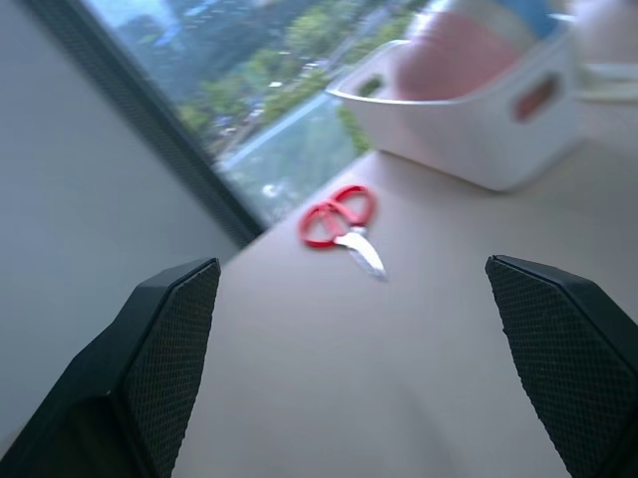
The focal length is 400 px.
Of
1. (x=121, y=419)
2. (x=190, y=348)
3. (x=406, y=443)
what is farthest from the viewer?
(x=406, y=443)

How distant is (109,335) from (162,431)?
19 mm

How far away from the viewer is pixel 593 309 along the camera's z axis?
0.068 m

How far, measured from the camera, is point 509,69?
0.887 ft

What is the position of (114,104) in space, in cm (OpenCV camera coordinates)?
(-36.5, -24.4, 69.4)

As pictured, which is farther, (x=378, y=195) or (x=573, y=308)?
(x=378, y=195)

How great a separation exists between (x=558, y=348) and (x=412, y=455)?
16.6cm

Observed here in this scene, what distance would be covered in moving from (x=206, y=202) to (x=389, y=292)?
584 millimetres

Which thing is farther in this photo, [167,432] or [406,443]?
[406,443]

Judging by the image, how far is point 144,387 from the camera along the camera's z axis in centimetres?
6.1

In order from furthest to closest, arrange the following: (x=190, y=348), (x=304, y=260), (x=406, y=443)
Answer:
(x=304, y=260), (x=406, y=443), (x=190, y=348)

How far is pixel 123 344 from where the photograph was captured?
2.44 inches

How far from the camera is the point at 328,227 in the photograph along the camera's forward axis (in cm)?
44.3

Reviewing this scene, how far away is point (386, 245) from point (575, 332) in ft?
0.987

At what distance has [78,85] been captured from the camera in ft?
2.158

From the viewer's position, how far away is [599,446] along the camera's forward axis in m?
0.063

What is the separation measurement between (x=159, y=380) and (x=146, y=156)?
0.760 meters

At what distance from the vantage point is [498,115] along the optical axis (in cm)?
27.3

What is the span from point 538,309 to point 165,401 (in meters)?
0.074

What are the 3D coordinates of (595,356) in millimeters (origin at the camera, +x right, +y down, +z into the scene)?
(46, 19, 64)

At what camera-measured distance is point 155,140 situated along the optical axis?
0.748 metres

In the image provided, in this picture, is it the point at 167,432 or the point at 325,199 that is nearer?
the point at 167,432

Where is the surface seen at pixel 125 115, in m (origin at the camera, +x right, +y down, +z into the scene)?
(-0.352, -0.229, 0.707)
